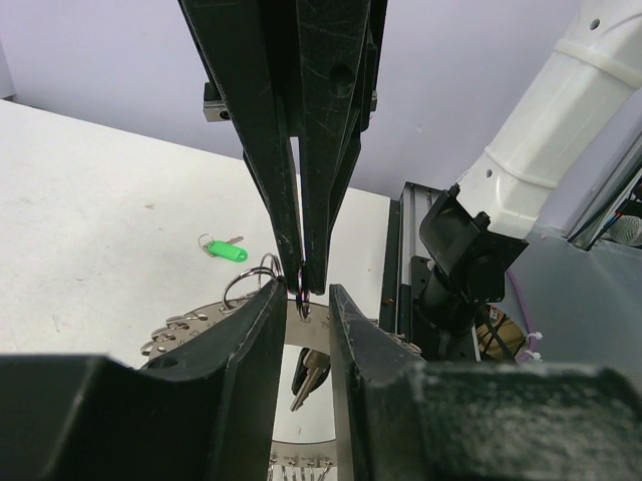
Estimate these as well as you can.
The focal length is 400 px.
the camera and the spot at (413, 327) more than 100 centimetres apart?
No.
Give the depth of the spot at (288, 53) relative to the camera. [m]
The camera is 0.126 metres from the spot at (288, 53).
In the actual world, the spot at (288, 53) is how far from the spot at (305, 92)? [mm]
Roughly 16 millimetres in a straight line.
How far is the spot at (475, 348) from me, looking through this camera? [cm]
That's 42.2 centimetres.
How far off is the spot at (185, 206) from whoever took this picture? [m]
0.531 metres, roughly.
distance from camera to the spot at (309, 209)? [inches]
Maybe 5.5 inches.
